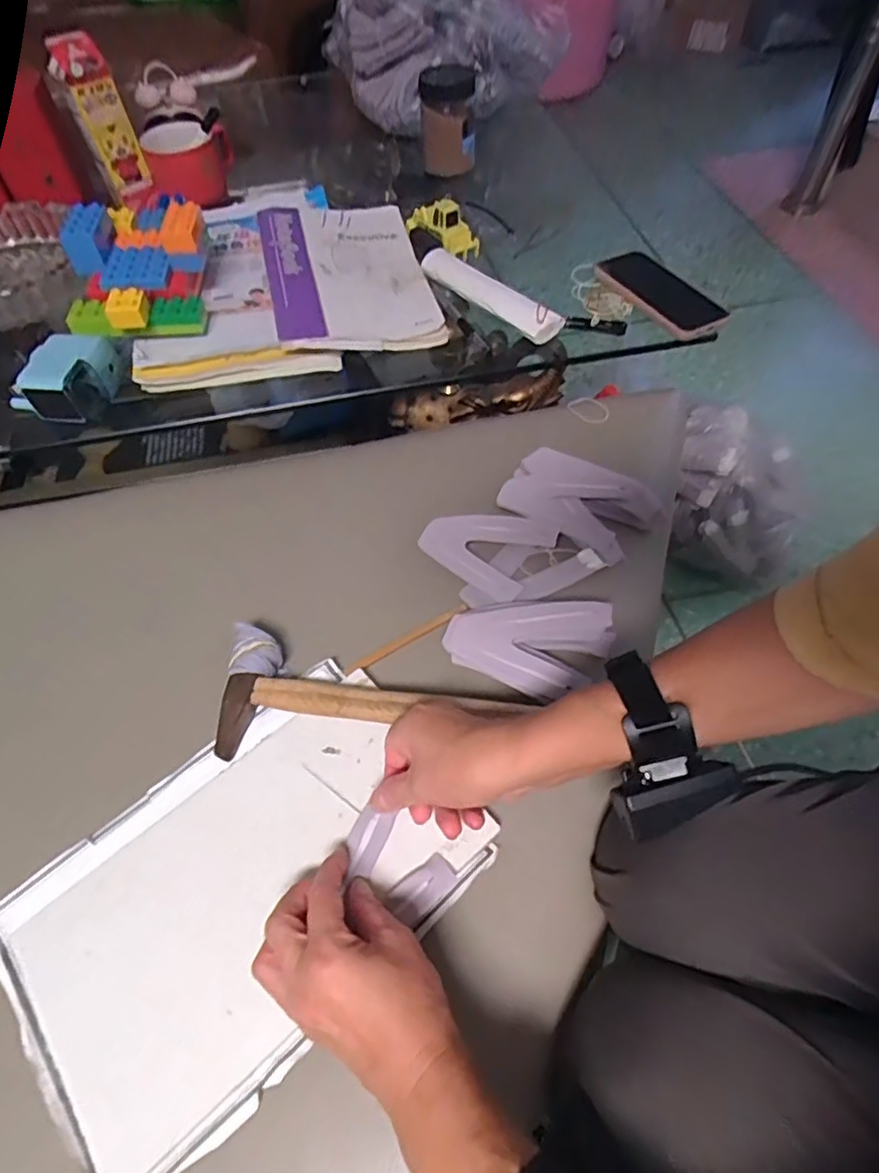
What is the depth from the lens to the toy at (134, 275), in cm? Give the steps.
Opposite edges: (64, 252), (208, 252)
Actual size across the view ≈ 15.6 cm
Size in pixels = 208 − 64 = 144 px
Focal length ≈ 610 px
Distance from the camera = focal length × actual size ÷ size in pixels = 610 × 15.6 ÷ 144 = 66.1 cm
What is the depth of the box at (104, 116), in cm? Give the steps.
Opposite edges: (61, 33), (128, 200)
Actual size across the view ≈ 23.2 cm
Size in pixels = √((128 − 61)² + (200 − 33)²) = 180 px
Distance from the camera = focal length × actual size ÷ size in pixels = 610 × 23.2 ÷ 180 = 78.6 cm
